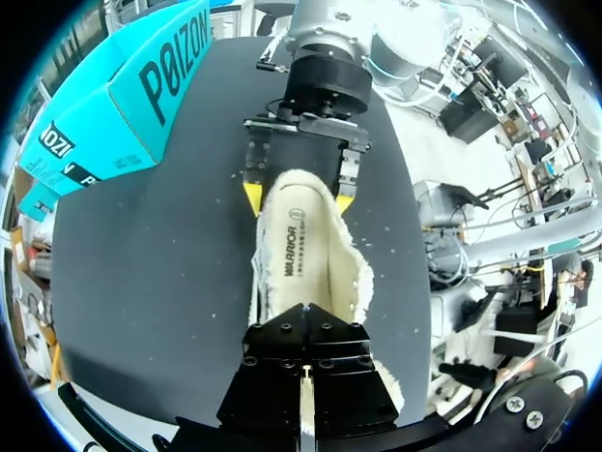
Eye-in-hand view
Prompt: what depth is the surface at x=322, y=283 at
(in cm) A rough figure will do.
Response: 21 cm

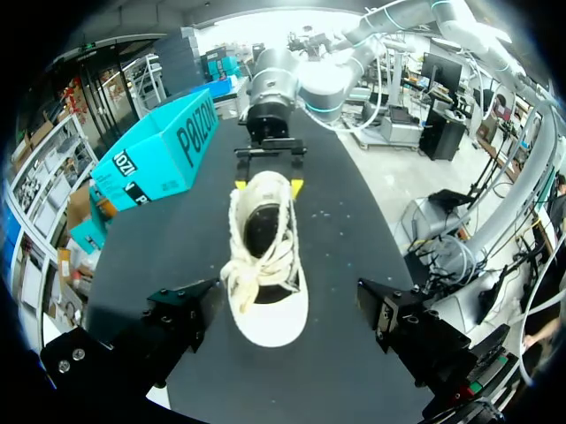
Prompt: what depth is the surface at x=195, y=134 at
(in cm) A rough figure will do.
Response: 42 cm

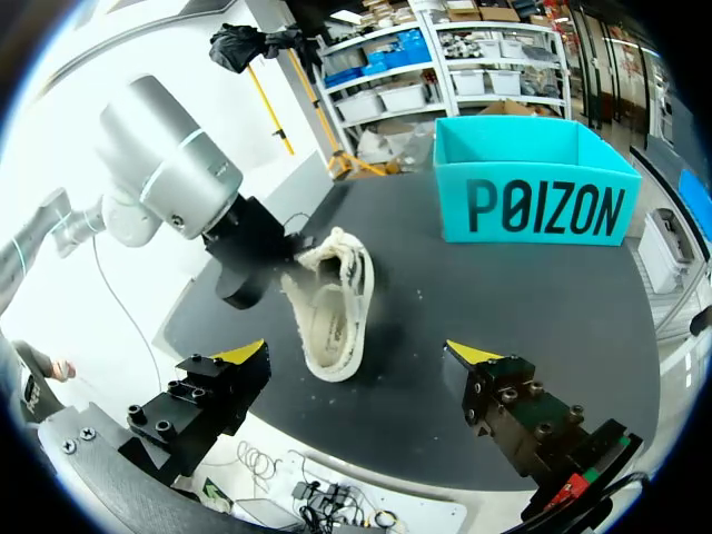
Prompt: what depth is the surface at x=204, y=426 at
(in cm) A rough figure will do.
Response: 5 cm

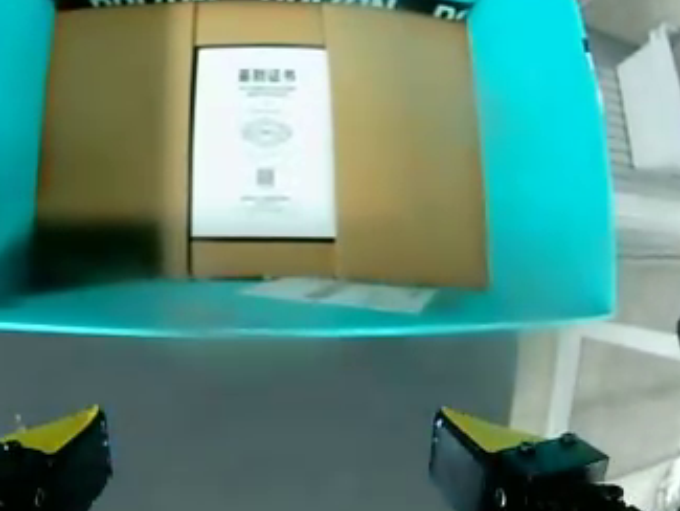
Prompt: what depth is the surface at x=335, y=486 at
(in cm) A rough figure will do.
Response: 35 cm

